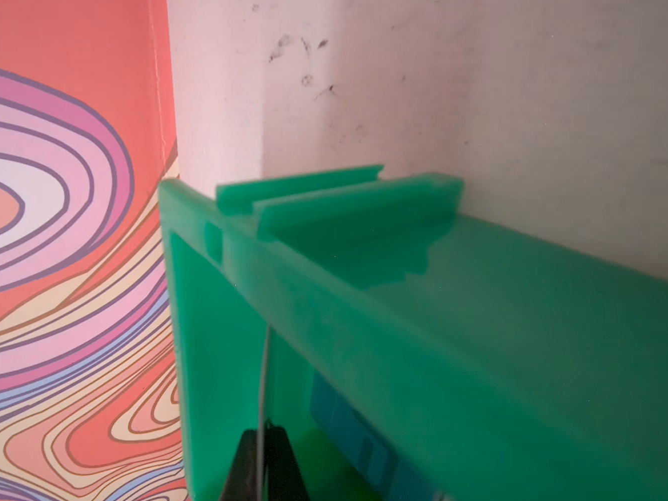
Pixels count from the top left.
From the lens, the point at <469, 103> is about 0.102 m away.
The image puts the point at <194, 339> at a depth of 0.092 m.
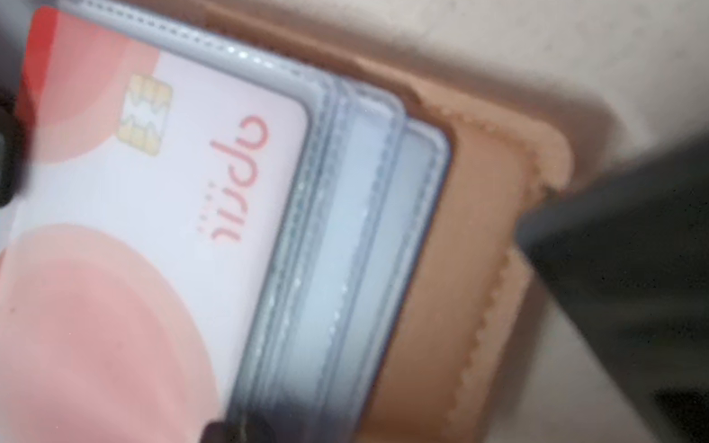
From the lens, the point at <151, 238> is about 0.098 m away.
The image puts the point at <659, 141> at a depth of 0.083 m.
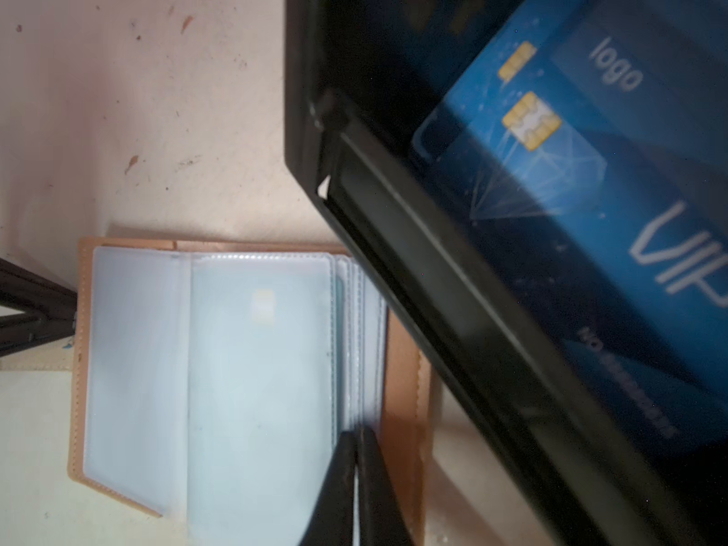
From the lens, the point at <663, 78> is about 0.063 m away.
The image puts the point at <429, 507> at a depth of 0.096 m.
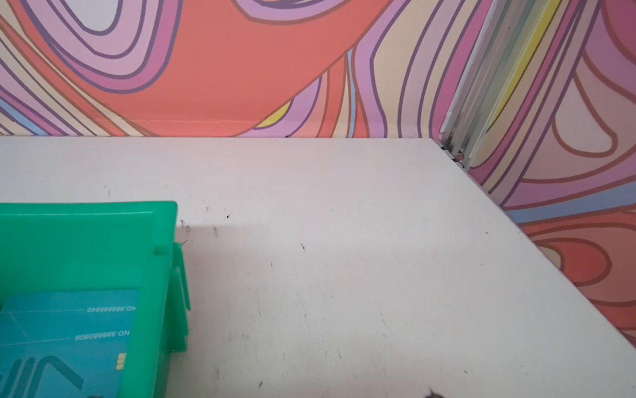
From the lens, the point at <581, 33> is about 0.362 m away.
The image puts the point at <588, 331> at a depth of 0.248 m.
